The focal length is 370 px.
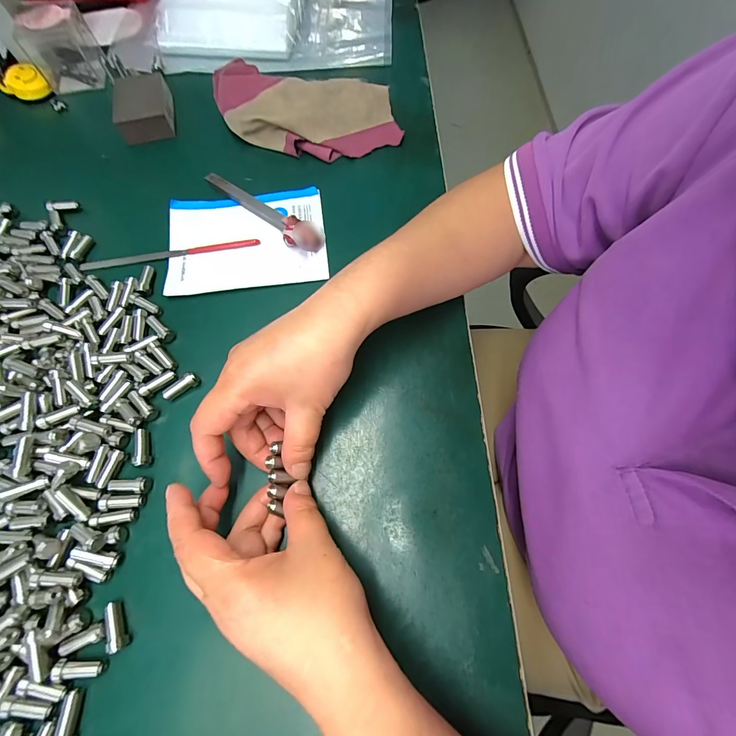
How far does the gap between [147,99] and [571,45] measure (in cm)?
128.7

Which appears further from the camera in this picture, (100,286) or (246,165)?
(246,165)

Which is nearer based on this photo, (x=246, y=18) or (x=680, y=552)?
(x=680, y=552)

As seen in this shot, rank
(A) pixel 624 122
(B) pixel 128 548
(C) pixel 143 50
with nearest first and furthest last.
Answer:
(A) pixel 624 122
(B) pixel 128 548
(C) pixel 143 50

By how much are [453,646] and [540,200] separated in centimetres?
29.9

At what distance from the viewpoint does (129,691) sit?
21.8 centimetres

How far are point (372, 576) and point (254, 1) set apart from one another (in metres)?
0.576

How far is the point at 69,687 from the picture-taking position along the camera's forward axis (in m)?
0.212

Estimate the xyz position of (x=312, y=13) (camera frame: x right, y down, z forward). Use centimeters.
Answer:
(-6.7, -42.8, 44.2)

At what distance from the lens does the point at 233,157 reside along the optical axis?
37.9cm

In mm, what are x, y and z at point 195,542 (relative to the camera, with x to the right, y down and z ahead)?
(-89, 90, 189)

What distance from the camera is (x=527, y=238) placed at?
28.1cm

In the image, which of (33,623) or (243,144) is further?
(243,144)

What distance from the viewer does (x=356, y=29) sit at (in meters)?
0.443

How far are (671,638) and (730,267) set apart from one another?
0.169m

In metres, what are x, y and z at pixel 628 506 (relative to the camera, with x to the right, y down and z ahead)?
(0.138, 0.073, 0.194)

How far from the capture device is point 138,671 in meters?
0.221

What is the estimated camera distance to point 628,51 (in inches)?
43.07

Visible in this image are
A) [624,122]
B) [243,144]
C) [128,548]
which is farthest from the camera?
[243,144]

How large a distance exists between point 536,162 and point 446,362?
159 millimetres

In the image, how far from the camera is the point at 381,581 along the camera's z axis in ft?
0.760

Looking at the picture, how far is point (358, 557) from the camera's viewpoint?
237 mm

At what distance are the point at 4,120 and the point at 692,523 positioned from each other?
0.692 meters
